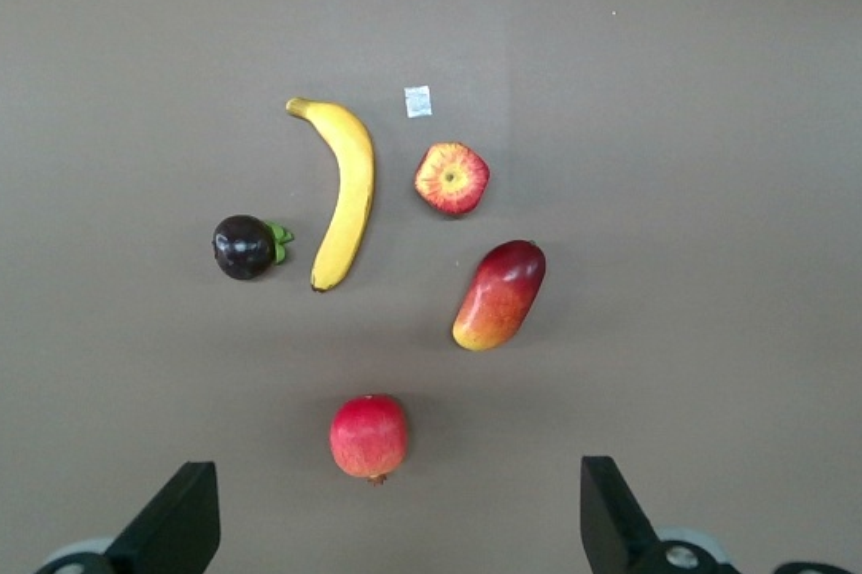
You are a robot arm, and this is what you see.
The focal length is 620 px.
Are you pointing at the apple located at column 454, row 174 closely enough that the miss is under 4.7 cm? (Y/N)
N
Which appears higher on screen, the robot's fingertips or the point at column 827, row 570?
the robot's fingertips
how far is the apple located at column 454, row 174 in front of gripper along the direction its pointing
41.3 cm
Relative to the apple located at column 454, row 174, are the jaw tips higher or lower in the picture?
lower
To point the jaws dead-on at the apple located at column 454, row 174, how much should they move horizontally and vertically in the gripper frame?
2.0 cm to the right, 8.7 cm up
